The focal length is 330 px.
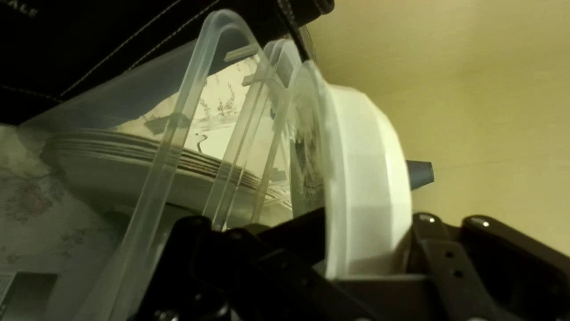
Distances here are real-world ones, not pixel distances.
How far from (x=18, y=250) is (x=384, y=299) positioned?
37.4 centimetres

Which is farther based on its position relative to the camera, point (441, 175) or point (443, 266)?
point (441, 175)

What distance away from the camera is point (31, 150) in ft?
1.138

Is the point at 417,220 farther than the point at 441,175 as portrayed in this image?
No

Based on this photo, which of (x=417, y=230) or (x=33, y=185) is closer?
(x=417, y=230)

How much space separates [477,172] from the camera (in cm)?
181.7

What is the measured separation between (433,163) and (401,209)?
2.006 m

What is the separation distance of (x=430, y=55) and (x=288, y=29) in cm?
196.4

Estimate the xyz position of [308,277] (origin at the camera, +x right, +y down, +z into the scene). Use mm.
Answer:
(6, 31, 89)

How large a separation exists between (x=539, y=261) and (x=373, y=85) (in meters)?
2.259

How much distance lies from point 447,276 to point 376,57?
211.0 cm

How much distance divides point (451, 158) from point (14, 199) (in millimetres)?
2003

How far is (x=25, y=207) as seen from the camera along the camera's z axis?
33.2cm

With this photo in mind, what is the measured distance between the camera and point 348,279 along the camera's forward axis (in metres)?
0.088

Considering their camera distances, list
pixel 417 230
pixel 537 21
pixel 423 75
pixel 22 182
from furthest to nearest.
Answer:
pixel 423 75, pixel 537 21, pixel 22 182, pixel 417 230

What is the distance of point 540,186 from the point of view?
1660mm

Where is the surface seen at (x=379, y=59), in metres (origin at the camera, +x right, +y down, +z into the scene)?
(0.566, -0.646, 2.022)

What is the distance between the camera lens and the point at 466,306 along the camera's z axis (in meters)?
0.074

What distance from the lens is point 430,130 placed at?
2.022 meters

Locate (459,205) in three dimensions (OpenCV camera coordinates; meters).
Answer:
(0.943, 0.232, 1.798)

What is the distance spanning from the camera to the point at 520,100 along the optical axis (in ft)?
6.048

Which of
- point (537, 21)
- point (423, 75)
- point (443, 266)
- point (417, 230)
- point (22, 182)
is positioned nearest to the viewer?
point (443, 266)

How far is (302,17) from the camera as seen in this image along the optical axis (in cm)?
32.5
